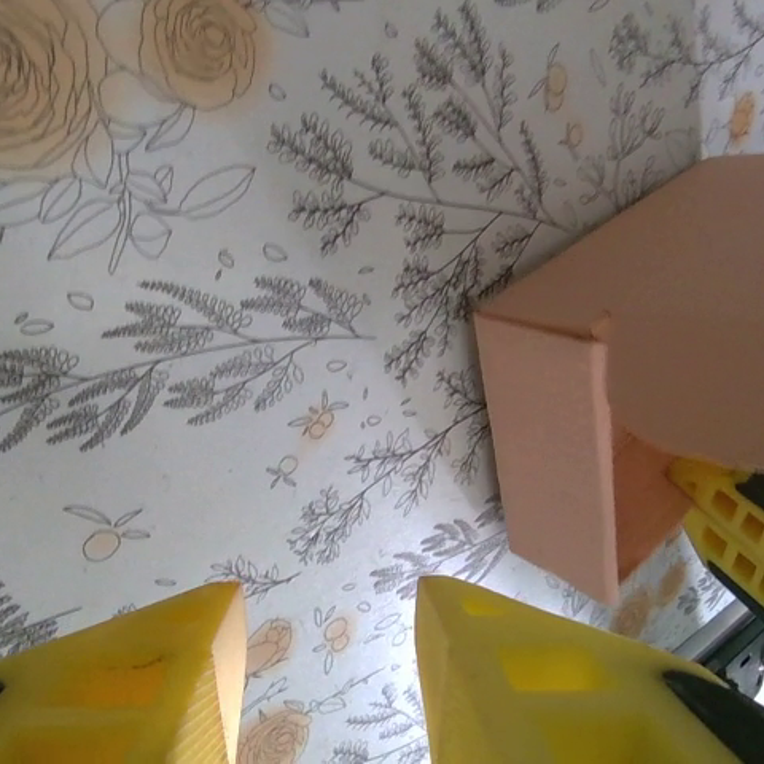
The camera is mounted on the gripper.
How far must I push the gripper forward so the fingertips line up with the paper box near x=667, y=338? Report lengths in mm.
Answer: I'd say 70 mm.
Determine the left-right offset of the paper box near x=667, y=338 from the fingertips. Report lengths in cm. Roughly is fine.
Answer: 8 cm right, roughly.
